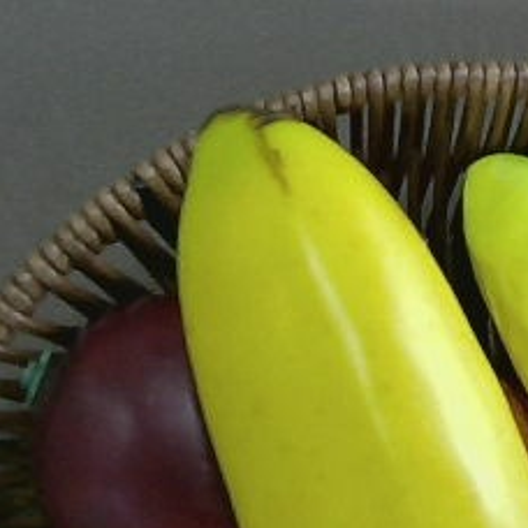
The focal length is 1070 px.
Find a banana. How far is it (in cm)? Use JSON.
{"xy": [394, 517], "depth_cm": 13.2}
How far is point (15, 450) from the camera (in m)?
0.200
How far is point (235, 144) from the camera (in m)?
0.159
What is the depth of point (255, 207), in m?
0.150
